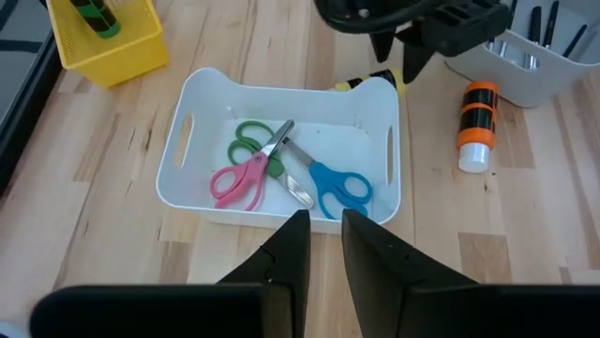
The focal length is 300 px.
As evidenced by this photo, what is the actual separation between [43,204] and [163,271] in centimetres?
16.2

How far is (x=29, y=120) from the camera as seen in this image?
0.360m

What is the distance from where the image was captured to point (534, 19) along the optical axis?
0.387 meters

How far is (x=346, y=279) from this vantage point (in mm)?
288

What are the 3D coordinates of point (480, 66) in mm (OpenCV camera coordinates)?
(203, -120, 342)

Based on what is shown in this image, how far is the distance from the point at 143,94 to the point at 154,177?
0.386 feet

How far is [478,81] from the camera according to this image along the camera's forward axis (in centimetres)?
33.3

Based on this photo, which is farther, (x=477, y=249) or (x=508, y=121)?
(x=508, y=121)

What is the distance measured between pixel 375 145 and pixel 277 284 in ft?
0.938

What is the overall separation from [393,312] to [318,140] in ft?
0.935

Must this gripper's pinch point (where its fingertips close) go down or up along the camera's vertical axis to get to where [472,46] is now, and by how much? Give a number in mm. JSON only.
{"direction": "up", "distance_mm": 111}

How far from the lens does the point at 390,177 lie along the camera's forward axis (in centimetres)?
26.0

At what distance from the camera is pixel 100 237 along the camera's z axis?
31.2cm

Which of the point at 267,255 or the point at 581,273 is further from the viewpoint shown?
the point at 581,273

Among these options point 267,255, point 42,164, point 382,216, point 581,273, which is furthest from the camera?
point 42,164

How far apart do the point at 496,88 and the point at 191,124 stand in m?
0.336

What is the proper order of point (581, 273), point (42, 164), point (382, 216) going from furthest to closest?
point (42, 164) → point (581, 273) → point (382, 216)

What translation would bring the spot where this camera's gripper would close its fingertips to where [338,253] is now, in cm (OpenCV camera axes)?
(2.6, 6.1, 18.8)

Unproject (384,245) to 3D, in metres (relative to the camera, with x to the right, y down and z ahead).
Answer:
(0.021, 0.018, 0.076)

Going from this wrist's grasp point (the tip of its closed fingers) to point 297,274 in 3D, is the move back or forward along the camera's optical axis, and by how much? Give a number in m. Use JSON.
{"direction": "back", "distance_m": 0.047}

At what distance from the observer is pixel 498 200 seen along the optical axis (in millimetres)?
311

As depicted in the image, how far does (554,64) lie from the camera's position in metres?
0.285

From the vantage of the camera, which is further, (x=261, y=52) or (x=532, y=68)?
(x=261, y=52)

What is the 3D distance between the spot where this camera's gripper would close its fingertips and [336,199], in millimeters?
202

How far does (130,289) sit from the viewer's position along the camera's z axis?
35 mm

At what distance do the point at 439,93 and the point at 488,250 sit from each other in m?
0.185

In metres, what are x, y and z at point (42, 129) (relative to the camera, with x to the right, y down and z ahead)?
(-0.314, -0.052, 0.364)
